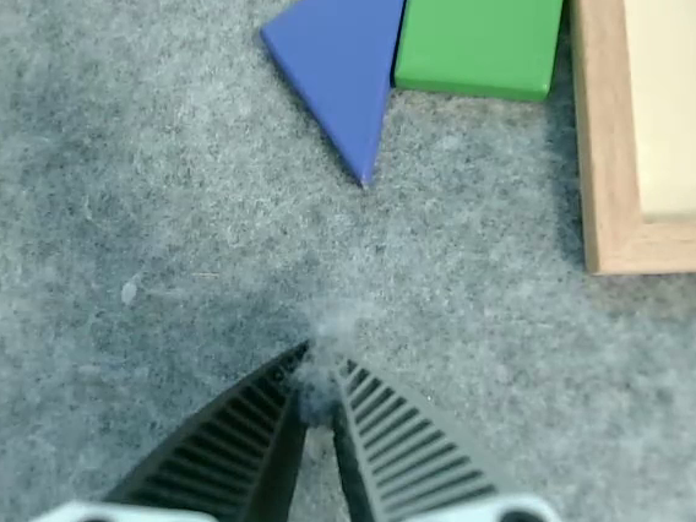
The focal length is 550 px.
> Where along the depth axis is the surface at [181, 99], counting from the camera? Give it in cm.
15 cm or so.
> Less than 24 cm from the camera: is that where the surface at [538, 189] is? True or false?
True.
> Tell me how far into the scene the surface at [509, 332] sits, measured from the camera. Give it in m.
Somewhere near 0.13 m.
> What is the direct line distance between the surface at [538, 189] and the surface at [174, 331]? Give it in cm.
They're about 10 cm apart.
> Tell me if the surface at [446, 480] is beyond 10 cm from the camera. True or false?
False.
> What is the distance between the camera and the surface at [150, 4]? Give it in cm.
Looks like 15 cm.
